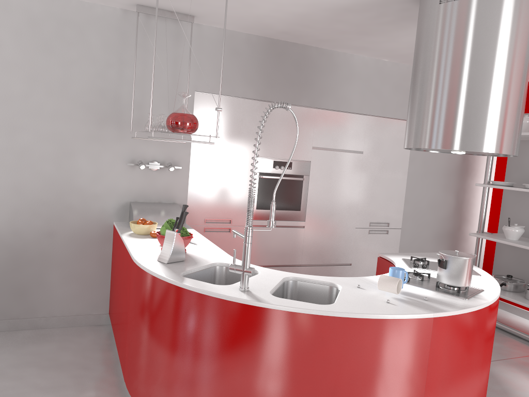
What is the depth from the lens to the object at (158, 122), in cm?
343.0
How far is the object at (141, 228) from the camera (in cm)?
341.0
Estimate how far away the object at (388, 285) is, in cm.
233.1
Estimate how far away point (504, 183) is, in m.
4.52
